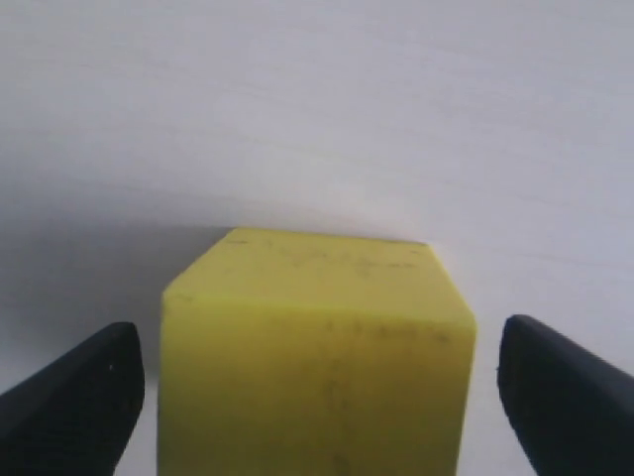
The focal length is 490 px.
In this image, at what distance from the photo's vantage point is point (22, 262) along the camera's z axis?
16.6 cm

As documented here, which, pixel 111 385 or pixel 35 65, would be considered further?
pixel 35 65

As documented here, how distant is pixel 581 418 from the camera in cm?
8.7

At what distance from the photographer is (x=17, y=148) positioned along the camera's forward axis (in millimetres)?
159

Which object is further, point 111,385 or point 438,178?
point 438,178

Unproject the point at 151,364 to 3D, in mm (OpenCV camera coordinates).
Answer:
(-56, 49, 168)

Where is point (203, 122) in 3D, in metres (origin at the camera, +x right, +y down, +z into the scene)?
(-0.034, -0.030, 0.152)

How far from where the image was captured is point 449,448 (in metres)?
0.096

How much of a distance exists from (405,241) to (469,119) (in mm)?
41

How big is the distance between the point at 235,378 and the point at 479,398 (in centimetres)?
9.5

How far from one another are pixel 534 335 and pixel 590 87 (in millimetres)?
77

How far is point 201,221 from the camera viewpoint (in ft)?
0.516

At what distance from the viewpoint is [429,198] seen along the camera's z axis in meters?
0.149

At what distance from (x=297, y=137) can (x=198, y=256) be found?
50mm

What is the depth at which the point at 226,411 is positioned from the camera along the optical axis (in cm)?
10.0

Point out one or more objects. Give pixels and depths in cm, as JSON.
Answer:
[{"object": "yellow cube", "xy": [317, 347], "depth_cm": 9.6}]

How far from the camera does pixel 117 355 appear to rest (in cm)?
10.5
